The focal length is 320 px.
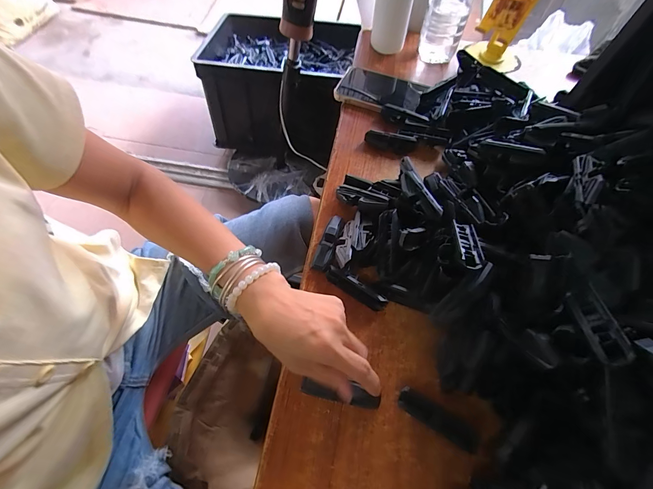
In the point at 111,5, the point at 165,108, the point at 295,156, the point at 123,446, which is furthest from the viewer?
the point at 111,5

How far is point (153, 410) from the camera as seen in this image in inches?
20.15

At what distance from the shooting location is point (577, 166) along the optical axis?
1.052ft

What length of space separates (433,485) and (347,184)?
0.321 metres

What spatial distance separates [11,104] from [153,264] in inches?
10.34

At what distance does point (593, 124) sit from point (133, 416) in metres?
0.648

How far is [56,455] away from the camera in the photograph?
0.298 m

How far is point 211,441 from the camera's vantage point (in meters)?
0.552

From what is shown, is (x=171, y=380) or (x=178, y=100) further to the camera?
(x=178, y=100)

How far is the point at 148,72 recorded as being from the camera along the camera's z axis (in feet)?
4.961

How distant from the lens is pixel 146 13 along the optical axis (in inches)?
72.20

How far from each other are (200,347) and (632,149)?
2.206ft

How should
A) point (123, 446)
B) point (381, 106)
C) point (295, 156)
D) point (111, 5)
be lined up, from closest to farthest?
1. point (123, 446)
2. point (381, 106)
3. point (295, 156)
4. point (111, 5)

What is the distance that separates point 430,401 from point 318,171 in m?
0.937

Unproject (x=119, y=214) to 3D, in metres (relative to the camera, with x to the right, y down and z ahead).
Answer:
(-0.219, -0.032, 0.343)

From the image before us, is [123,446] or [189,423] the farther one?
[189,423]

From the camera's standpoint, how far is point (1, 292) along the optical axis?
0.183 m

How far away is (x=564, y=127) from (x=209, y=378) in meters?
0.614

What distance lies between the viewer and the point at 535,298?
0.278 m

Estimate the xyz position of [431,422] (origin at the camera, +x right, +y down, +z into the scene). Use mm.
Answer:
(94, 159, 289)

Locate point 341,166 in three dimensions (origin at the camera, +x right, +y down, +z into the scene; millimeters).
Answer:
(21, -108, 450)

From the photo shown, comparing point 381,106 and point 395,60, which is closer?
point 381,106

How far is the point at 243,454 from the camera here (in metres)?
0.594
